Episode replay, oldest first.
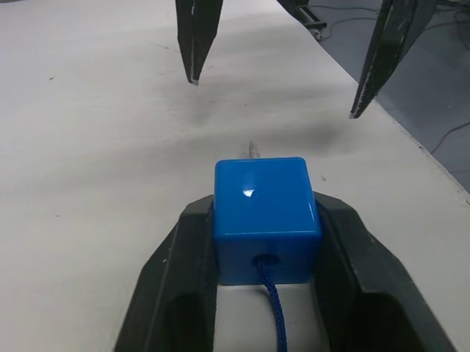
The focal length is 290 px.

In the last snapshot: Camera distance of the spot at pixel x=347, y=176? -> 0.122 metres.
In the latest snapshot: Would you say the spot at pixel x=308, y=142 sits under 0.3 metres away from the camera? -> Yep.
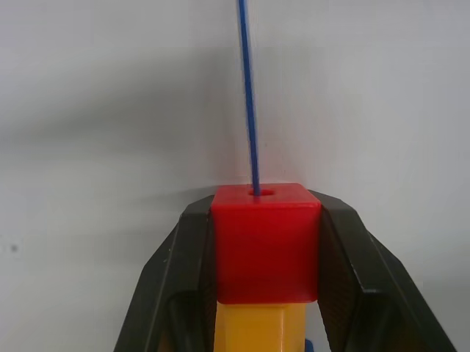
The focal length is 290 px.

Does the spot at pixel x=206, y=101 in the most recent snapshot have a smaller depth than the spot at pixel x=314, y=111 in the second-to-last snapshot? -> Yep.
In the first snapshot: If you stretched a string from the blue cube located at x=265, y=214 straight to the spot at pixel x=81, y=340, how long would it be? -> 0.065 metres.
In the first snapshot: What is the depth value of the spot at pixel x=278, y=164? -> 0.089 metres.
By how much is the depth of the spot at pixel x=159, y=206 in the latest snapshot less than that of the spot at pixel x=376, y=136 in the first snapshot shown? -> 0.035 metres.
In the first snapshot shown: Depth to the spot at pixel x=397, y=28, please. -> 0.095 metres.
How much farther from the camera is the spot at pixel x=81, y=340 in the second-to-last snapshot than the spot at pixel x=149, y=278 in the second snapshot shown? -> 0.021 metres.
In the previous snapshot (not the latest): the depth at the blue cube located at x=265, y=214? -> 0.077 metres.
